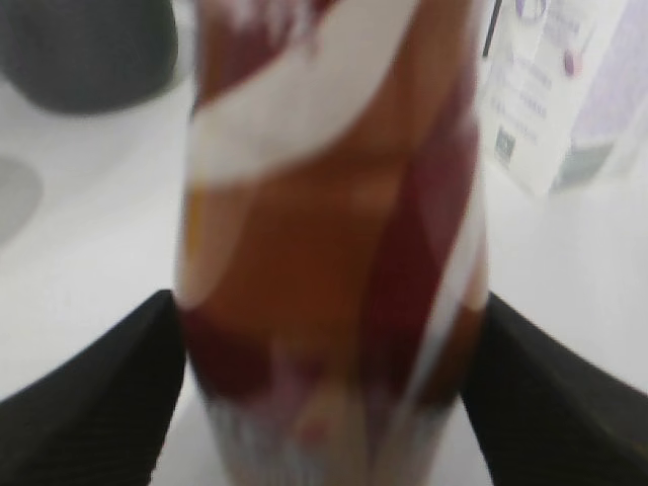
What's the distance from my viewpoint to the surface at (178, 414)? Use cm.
13.7 cm
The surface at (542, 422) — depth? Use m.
0.079 m
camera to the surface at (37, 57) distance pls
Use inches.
8.7 in
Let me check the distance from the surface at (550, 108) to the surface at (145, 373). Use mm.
170 mm
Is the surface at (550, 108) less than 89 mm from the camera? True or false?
false
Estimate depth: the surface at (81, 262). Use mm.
174 mm
